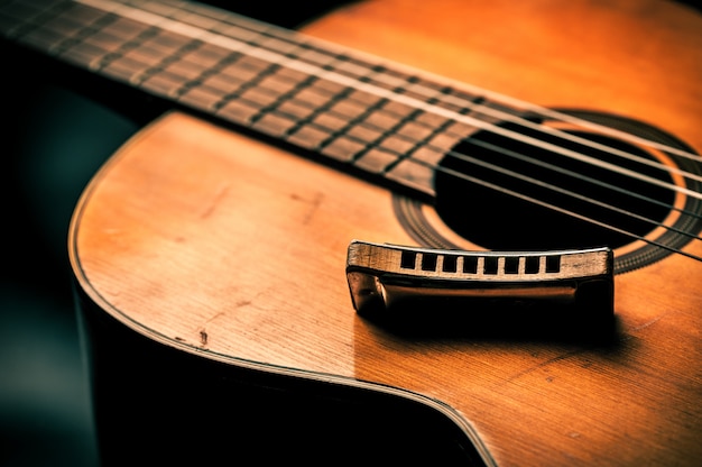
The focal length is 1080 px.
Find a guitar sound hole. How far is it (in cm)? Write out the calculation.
Location: (543, 220)
Edges: (435, 184), (673, 200)
Apparent size = √((673 − 435)² + (200 − 184)²) = 239 px
Physical size ≈ 9.8 cm
Distance = focal length × physical size / apparent size = 1080 × 9.8 / 239 = 44.3 cm
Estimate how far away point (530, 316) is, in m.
0.354
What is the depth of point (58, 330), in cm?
51.5
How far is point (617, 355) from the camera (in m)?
0.344
